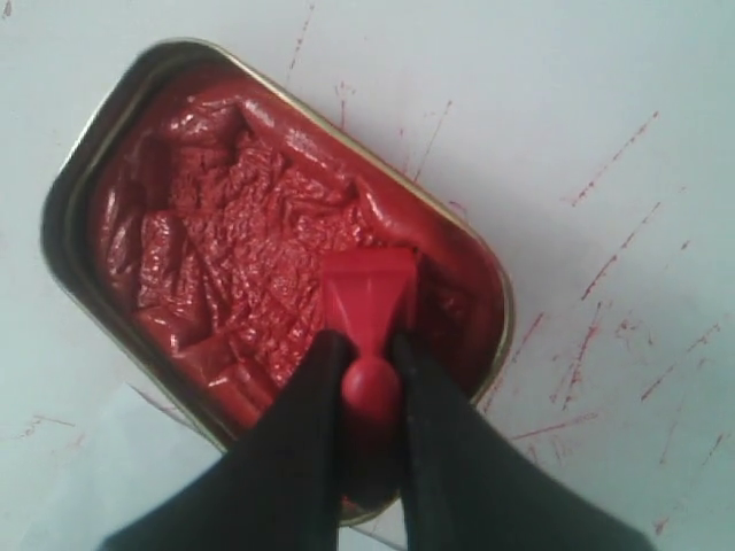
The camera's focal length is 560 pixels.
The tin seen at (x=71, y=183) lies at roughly 163 mm from the camera.
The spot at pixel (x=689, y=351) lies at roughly 185 mm from the camera.
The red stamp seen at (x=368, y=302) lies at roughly 112 mm from the camera.
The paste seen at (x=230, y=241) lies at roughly 167 mm from the camera.
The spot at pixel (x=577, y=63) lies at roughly 177 mm from the camera.
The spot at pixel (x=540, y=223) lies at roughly 181 mm from the camera.
